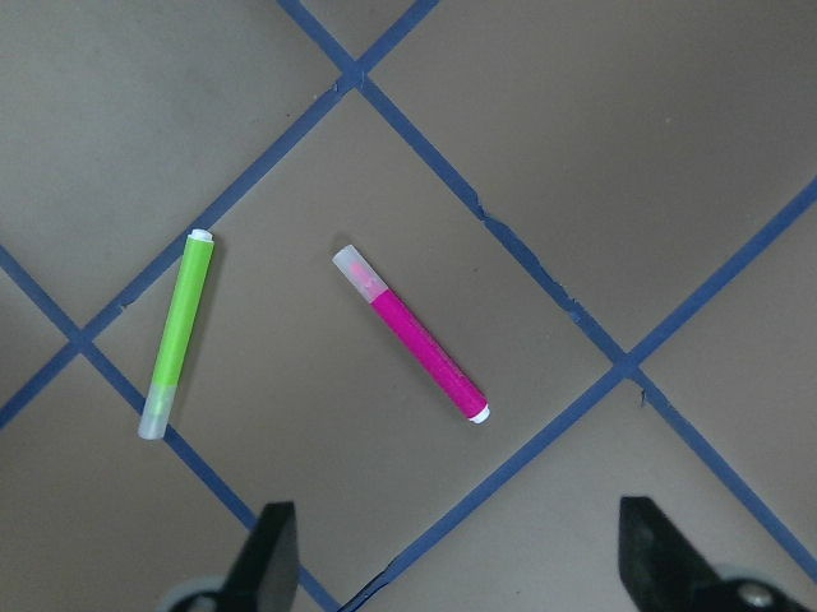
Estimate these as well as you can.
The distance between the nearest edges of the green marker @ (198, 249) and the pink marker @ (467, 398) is 7.3 centimeters.
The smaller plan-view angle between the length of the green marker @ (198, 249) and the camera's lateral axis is 74°.
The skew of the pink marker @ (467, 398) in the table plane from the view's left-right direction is 49°.
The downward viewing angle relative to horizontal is 85°.
